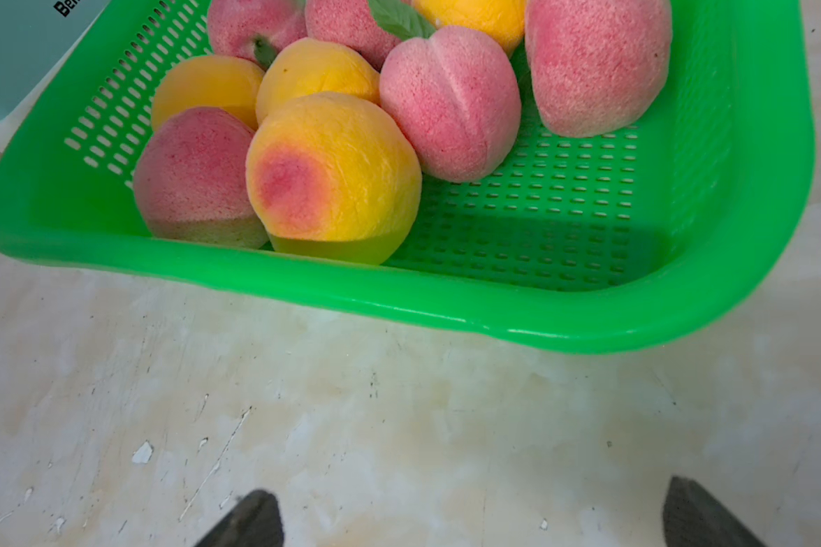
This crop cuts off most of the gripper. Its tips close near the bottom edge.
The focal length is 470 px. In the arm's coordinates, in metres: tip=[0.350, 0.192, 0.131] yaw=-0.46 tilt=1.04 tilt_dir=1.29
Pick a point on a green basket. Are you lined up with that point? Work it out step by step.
Green basket: pixel (619, 235)
Going straight down, the gripper lands at: (559, 538)
Gap right in the image ≈ 0.042 m
Gap up in the image ≈ 0.123 m
Image right, in the arm's axes = (cos(yaw), sin(yaw)) = (cos(-0.46), sin(-0.46)) = (0.896, -0.444)
Image up, in the arm's axes = (-sin(yaw), cos(yaw)) = (0.444, 0.896)
Move = gap right * image right + gap up * image up = 0.042 * (0.896, -0.444) + 0.123 * (0.444, 0.896) = (0.092, 0.092) m
Goal = tip + move = (0.350, 0.192) + (0.092, 0.092) = (0.442, 0.284) m
Length of the move = sqrt(0.092^2 + 0.092^2) = 0.130 m
Lined up (within 0.02 m)? 0.130 >= 0.02, so no
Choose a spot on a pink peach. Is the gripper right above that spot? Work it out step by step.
Pink peach: pixel (446, 80)
Going straight down, the gripper lands at: (559, 538)
Gap right in the image ≈ -0.027 m
Gap up in the image ≈ 0.173 m
Image right, in the arm's axes = (cos(yaw), sin(yaw)) = (cos(-0.46), sin(-0.46)) = (0.896, -0.444)
Image up, in the arm's axes = (-sin(yaw), cos(yaw)) = (0.444, 0.896)
Move = gap right * image right + gap up * image up = -0.027 * (0.896, -0.444) + 0.173 * (0.444, 0.896) = (0.053, 0.167) m
Goal = tip + move = (0.350, 0.192) + (0.053, 0.167) = (0.403, 0.359) m
Length of the move = sqrt(0.053^2 + 0.167^2) = 0.175 m
Lined up (within 0.02 m)? 0.175 >= 0.02, so no
